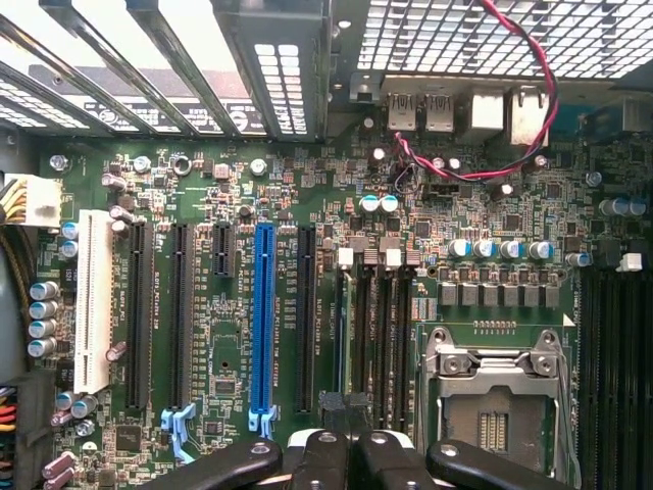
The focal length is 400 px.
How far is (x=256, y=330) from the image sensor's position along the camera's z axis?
19.5 cm

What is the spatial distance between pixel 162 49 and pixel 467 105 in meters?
0.13

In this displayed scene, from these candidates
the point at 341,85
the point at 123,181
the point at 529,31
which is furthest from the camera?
the point at 123,181

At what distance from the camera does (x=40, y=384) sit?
18.7cm

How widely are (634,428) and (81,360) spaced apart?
0.902 ft

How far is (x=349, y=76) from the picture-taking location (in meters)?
0.17

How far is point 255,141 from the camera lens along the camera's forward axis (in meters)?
0.20

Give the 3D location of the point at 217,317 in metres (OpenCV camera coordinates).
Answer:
(-0.054, 0.034, 0.202)

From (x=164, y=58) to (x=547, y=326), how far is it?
0.21m

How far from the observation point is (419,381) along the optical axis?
20.2 cm

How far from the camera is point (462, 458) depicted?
8.4 centimetres

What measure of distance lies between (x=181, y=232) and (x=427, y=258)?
122mm

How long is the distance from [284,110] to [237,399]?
14.0 cm

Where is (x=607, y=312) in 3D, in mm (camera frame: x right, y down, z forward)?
(144, 32, 202)

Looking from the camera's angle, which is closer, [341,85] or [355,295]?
[341,85]

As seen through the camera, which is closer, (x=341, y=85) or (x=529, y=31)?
(x=529, y=31)

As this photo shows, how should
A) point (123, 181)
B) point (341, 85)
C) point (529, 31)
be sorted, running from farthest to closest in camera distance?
1. point (123, 181)
2. point (341, 85)
3. point (529, 31)

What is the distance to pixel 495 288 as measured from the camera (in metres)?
0.20

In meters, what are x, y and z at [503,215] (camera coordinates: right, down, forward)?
(0.091, -0.017, 0.205)

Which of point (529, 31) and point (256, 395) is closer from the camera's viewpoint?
point (529, 31)

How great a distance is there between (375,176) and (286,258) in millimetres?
62

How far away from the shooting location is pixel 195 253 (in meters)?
0.20

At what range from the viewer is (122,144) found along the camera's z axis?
0.20m
